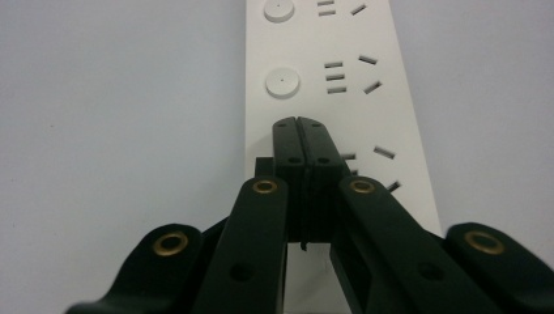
Query: Give a pixel on a power strip, and its distance along the optical axis in mm. Don't guess: give "none" if it isn't shown.
Result: [327, 85], 125 millimetres
Query: Between the spot at pixel [52, 55] and the spot at pixel [207, 165], which is nearer the lens? Answer in a sentence.
Result: The spot at pixel [207, 165] and the spot at pixel [52, 55] differ in depth, and the closer of them is the spot at pixel [207, 165].
Query: I want the one farther from the camera, the spot at pixel [491, 144] or the spot at pixel [60, 73]. Answer in a sentence.
Result: Measured from the camera, the farther of the spot at pixel [491, 144] and the spot at pixel [60, 73] is the spot at pixel [60, 73].
